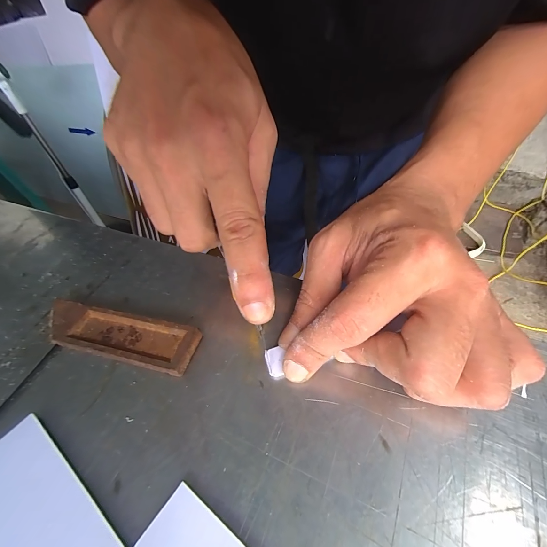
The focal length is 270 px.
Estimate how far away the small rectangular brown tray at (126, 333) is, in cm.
16.0
